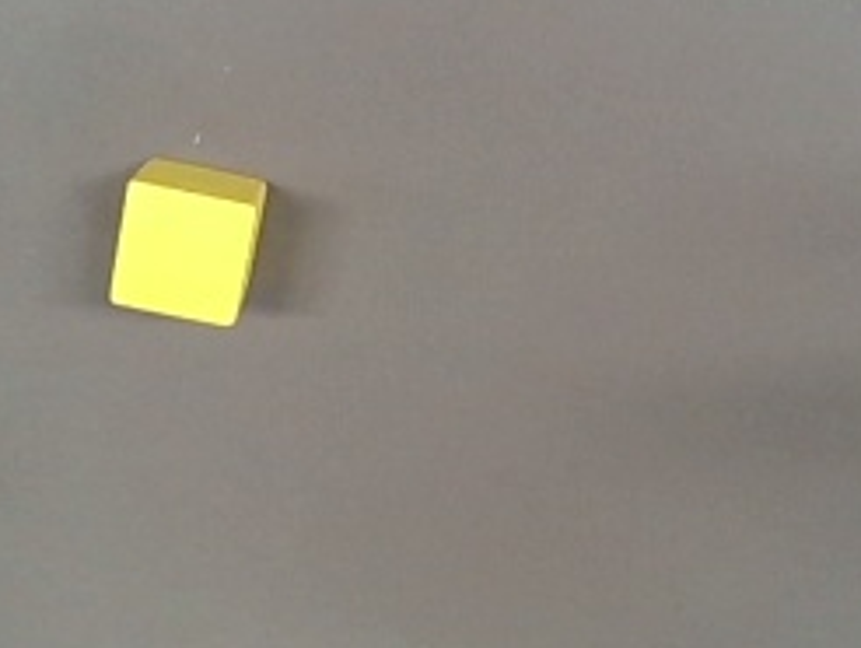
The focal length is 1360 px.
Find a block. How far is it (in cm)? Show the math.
Position in the image: (194, 246)
Edges: (174, 316), (204, 165)
Size in the image = √((204 - 174)² + (316 - 165)²) = 154 px
Physical size ≈ 6.1 cm
Depth = focal length × physical size / size in the image = 1360 × 6.1 / 154 = 53.9 cm
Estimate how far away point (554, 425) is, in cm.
58.7
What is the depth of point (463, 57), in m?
0.548
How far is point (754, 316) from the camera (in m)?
0.576
